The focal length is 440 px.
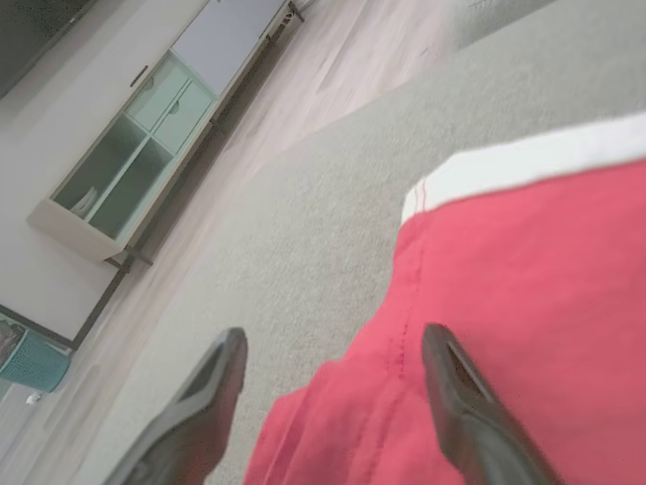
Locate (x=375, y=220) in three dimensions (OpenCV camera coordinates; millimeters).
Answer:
(29, -12, 243)

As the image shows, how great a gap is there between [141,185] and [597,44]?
7.169 ft

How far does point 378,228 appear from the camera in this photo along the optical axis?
0.772ft

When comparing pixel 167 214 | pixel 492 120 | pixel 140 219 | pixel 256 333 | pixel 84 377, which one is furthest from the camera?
pixel 167 214

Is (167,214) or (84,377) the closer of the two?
(84,377)

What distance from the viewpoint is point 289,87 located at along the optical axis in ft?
7.236

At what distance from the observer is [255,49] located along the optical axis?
2.687 m

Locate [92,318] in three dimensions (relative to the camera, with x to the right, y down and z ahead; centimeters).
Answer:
(-115.0, 37.8, 214.3)

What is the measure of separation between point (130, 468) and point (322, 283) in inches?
7.17

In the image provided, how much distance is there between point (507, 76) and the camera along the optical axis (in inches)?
9.76

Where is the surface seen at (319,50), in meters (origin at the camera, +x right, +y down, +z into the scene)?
(-0.018, -0.919, 2.258)

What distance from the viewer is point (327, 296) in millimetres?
230

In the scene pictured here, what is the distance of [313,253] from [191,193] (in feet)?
7.160

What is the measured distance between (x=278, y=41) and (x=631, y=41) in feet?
10.974

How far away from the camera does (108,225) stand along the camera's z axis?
203.1 centimetres

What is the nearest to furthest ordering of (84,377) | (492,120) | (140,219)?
1. (492,120)
2. (84,377)
3. (140,219)

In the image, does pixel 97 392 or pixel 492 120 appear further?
pixel 97 392

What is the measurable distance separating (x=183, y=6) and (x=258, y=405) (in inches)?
121.50

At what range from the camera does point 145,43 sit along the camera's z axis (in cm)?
259.7

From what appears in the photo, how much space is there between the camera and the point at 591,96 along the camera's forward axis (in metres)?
0.185

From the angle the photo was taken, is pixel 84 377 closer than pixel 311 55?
Yes

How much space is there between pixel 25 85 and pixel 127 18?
0.712 metres

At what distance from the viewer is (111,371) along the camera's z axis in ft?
5.183
